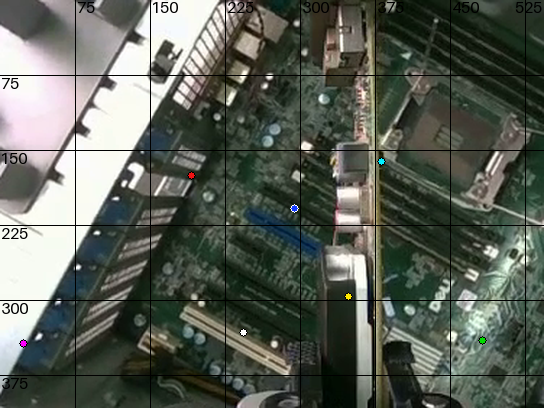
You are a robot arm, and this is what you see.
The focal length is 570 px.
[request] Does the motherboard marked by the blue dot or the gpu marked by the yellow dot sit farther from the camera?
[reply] the motherboard
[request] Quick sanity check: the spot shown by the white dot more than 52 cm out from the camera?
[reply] no
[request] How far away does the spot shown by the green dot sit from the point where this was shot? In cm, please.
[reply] About 40.2 cm.
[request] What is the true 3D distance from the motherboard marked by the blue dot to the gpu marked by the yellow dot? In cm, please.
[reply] Looks like 26.0 cm.
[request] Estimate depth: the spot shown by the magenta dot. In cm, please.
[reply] I'd say 26.7 cm.
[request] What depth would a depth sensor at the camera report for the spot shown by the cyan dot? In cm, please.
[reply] I'd estimate 40.0 cm.
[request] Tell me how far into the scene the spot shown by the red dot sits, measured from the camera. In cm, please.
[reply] Close to 38.8 cm.
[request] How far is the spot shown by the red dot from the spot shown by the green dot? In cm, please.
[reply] That's roughly 23.7 cm.
